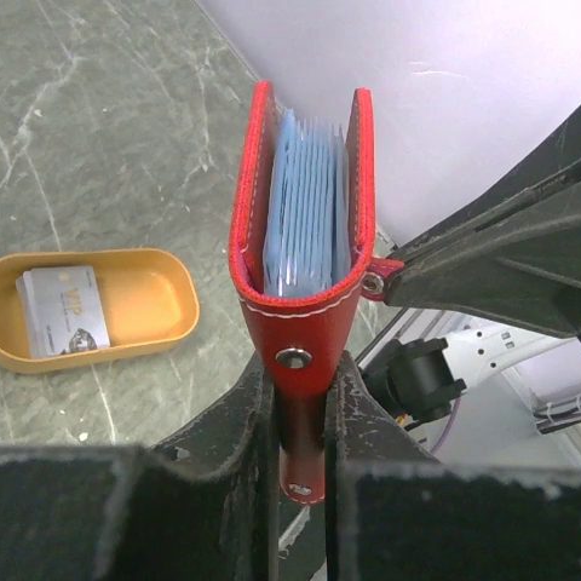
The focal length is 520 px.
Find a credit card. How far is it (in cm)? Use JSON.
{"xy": [64, 312], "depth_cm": 47.4}
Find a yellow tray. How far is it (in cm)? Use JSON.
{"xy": [147, 297], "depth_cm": 55.1}
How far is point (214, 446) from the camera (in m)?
0.078
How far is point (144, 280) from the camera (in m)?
0.556
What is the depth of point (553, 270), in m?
0.171
